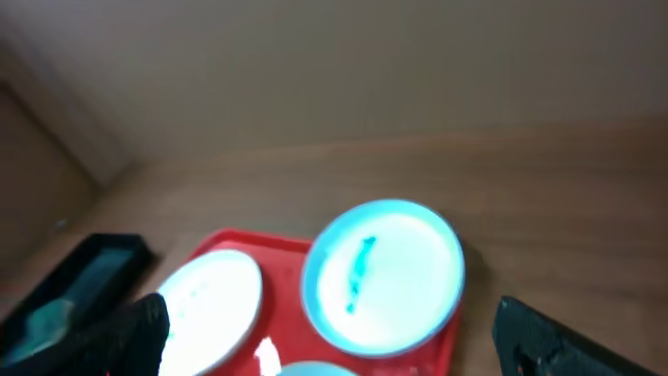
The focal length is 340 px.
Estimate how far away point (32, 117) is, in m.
0.842
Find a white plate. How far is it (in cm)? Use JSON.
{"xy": [386, 252], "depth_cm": 40.7}
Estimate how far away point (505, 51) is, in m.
0.453
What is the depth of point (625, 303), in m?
0.301
